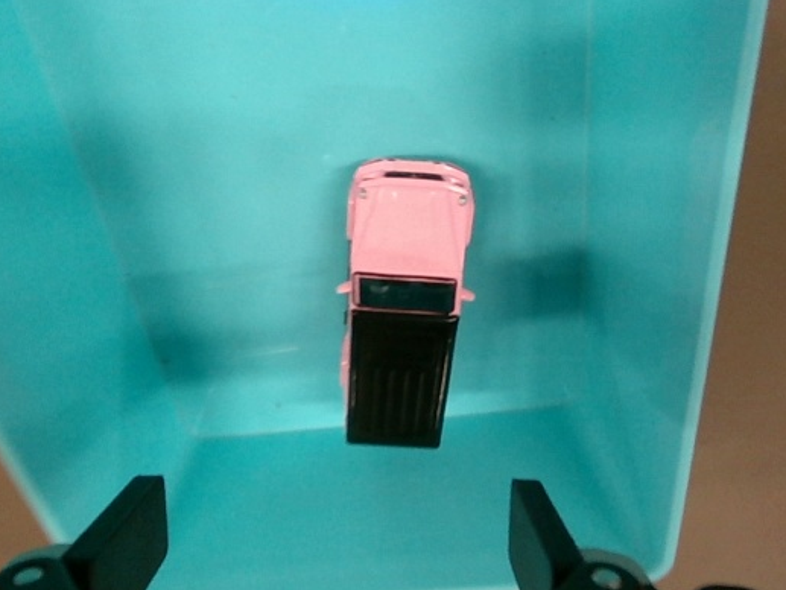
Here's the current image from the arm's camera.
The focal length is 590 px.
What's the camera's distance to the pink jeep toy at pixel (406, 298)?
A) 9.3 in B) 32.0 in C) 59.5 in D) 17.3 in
A)
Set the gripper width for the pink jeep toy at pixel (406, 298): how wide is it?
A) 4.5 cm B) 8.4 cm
A)
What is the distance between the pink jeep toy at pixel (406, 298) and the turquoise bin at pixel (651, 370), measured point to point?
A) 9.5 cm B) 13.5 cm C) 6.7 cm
A)
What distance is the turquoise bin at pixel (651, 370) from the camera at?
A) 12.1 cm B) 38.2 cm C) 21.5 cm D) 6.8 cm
C)
